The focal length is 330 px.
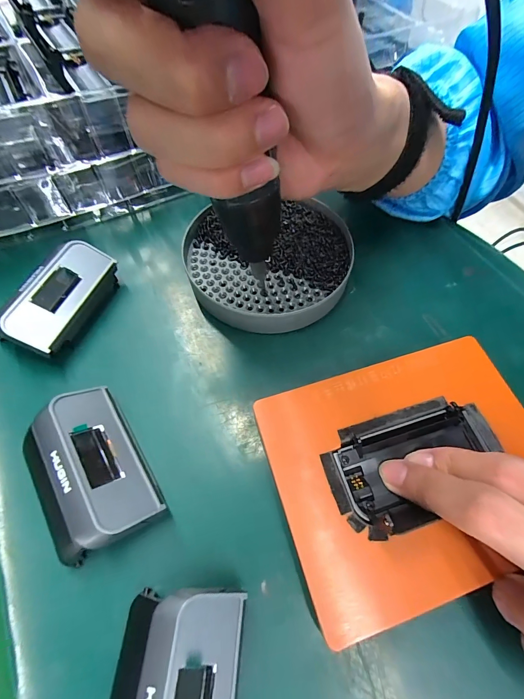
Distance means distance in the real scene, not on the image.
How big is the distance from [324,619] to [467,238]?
0.270 m

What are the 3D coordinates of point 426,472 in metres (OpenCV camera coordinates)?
(0.074, 0.055, 0.140)

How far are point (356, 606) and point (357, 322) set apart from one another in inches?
6.10

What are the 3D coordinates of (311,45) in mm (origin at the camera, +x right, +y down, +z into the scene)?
(15, -89, 99)

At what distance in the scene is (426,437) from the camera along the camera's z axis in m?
0.162

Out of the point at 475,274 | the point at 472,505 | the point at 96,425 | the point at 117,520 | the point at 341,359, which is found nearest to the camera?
the point at 472,505

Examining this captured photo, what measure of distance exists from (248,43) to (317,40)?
2.0cm

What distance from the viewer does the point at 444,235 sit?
0.835 feet

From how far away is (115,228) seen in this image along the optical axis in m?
0.270

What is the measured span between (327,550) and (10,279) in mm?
270

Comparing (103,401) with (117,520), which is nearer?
(117,520)

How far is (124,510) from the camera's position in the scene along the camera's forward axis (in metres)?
0.144

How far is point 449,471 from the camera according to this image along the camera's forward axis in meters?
0.136

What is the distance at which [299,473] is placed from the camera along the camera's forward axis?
153mm

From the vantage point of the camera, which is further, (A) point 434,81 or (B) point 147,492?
(A) point 434,81

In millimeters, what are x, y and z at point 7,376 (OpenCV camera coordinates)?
(-147, 16, 198)

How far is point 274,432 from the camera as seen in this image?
0.542 ft

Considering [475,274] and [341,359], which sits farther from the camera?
[475,274]

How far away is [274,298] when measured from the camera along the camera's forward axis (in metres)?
0.215

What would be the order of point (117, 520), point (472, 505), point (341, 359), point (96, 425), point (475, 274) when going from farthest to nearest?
point (475, 274), point (341, 359), point (96, 425), point (117, 520), point (472, 505)

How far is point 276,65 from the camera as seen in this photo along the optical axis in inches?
4.16

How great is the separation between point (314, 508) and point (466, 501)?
6.3cm

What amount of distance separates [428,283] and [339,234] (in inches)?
2.91
